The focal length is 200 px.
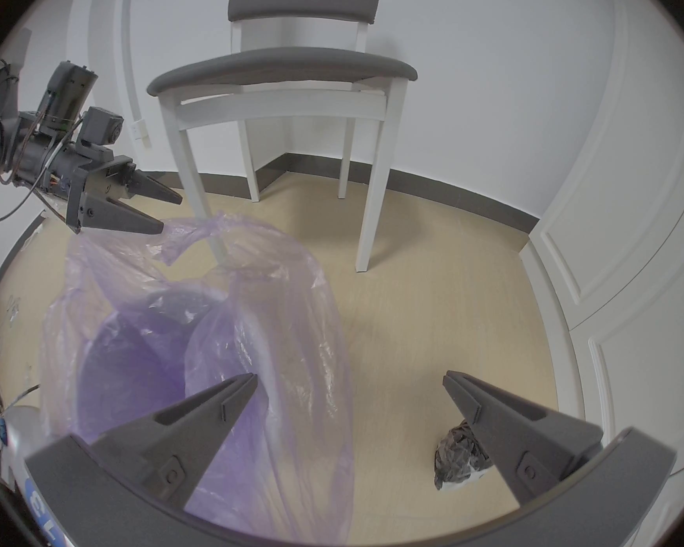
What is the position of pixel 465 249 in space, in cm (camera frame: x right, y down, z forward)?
(41.7, -8.2, 61.9)

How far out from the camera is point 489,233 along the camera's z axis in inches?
27.58

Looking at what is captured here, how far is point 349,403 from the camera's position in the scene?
1.059 ft

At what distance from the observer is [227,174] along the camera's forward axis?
66.1cm

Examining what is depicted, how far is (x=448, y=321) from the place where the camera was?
17.39 inches

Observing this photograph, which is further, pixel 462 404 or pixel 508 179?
pixel 508 179

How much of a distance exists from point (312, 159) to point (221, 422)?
3.131ft

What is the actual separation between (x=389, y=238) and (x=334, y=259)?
0.647 ft

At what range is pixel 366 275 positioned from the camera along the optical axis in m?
0.52

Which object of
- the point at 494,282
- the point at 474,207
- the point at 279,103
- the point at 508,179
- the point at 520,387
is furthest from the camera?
the point at 474,207

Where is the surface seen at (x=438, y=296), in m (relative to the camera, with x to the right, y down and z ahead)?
(0.247, 0.058, 0.488)

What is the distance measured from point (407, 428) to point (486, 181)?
89.1cm

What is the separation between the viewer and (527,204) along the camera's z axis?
2.166 feet

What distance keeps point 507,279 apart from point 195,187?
85.0 cm

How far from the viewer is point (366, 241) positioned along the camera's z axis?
44.6 centimetres

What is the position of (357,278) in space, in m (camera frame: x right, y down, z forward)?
(0.040, 0.013, 0.509)

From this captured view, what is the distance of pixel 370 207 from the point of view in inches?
14.92

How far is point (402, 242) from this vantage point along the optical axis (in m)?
0.61

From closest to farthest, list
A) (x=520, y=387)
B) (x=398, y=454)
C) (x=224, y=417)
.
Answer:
1. (x=224, y=417)
2. (x=398, y=454)
3. (x=520, y=387)

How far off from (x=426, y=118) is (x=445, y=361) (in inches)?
30.83

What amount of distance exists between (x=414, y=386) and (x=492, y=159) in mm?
833

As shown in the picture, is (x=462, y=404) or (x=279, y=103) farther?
(x=279, y=103)
